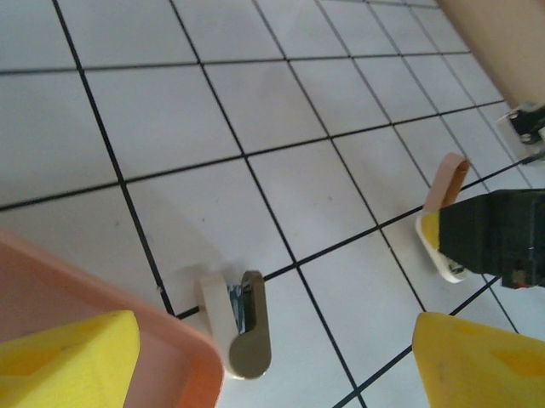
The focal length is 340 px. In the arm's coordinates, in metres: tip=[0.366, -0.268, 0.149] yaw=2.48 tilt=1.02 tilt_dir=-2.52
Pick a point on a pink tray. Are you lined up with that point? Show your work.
Pink tray: pixel (77, 285)
Spot straight below the gripper: (181, 358)
Error right in the image ≈ -0.064 m
Error up in the image ≈ 0.034 m
Image right, in the arm's axes = (cos(yaw), sin(yaw)) = (cos(2.48), sin(2.48)) = (-0.789, 0.614)
Image up, in the arm's axes = (-sin(yaw), cos(yaw)) = (-0.614, -0.789)
Move = error right × image right + error up × image up = -0.064 × (-0.789, 0.614) + 0.034 × (-0.614, -0.789) = (0.030, -0.066) m
Goal = tip + move = (0.366, -0.268) + (0.030, -0.066) = (0.396, -0.334) m
Length of the move = √(0.030² + (-0.066)²) = 0.072 m
Lined up (within 0.02 m)? 0.072 ≥ 0.02, so no
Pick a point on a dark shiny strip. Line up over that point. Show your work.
Dark shiny strip: pixel (240, 308)
Spot straight below the gripper: (181, 358)
Error right in the image ≈ 0.029 m
Error up in the image ≈ 0.029 m
Image right, in the arm's axes = (cos(yaw), sin(yaw)) = (cos(2.48), sin(2.48)) = (-0.789, 0.614)
Image up, in the arm's axes = (-sin(yaw), cos(yaw)) = (-0.614, -0.789)
Move = error right × image right + error up × image up = 0.029 × (-0.789, 0.614) + 0.029 × (-0.614, -0.789) = (-0.041, -0.005) m
Goal = tip + move = (0.366, -0.268) + (-0.041, -0.005) = (0.325, -0.273) m
Length of the move = √((-0.041)² + (-0.005)²) = 0.041 m
Already lined up (within 0.02 m)? 0.041 ≥ 0.02, so no
